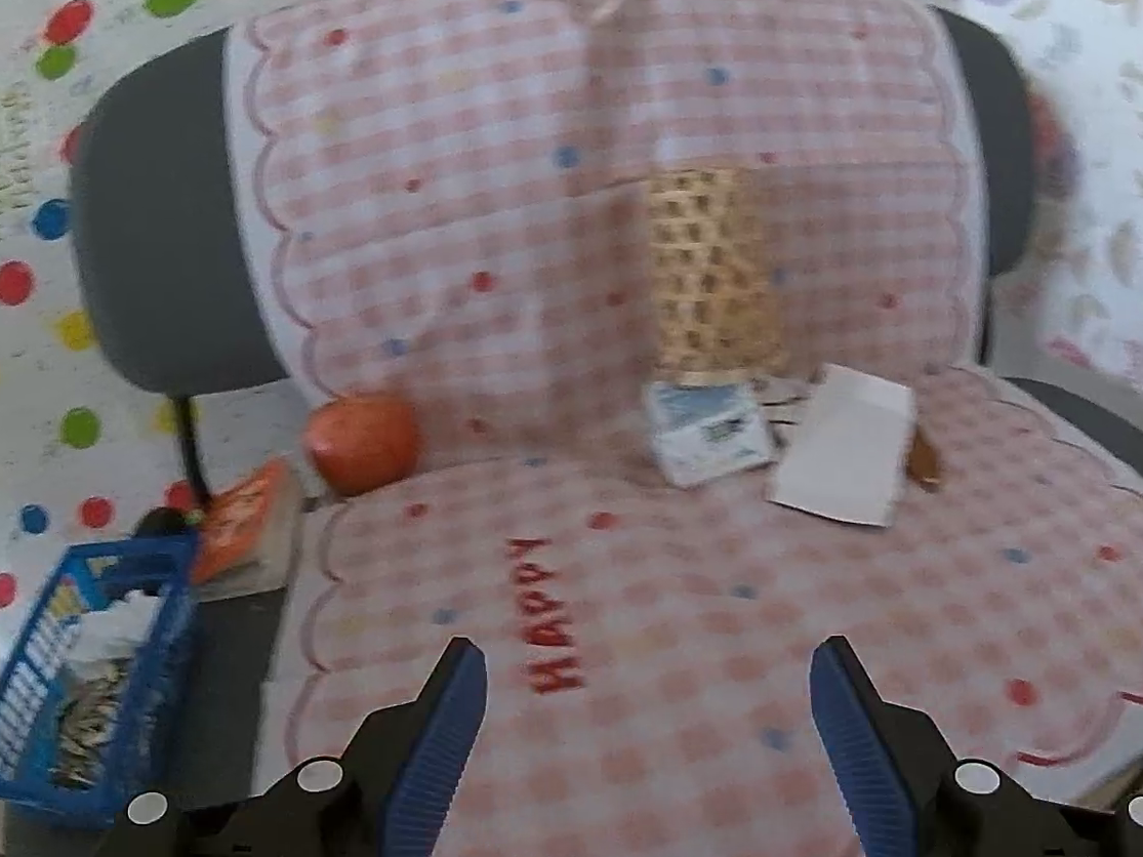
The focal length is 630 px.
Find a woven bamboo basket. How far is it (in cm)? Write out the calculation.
Location: (709, 268)
Edges: (652, 279), (768, 273)
Size in pixels = √((768 - 652)² + (279 - 273)²) = 116 px
Real size ≈ 7.3 cm
Distance = focal length · real size / size in pixels = 630 · 7.3 / 116 = 39.6 cm
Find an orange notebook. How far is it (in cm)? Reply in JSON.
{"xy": [248, 531], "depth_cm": 32.7}
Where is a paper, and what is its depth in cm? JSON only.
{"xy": [846, 457], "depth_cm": 39.1}
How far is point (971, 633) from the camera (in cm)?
27.6
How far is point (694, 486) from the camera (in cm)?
38.5
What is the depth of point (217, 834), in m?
0.061
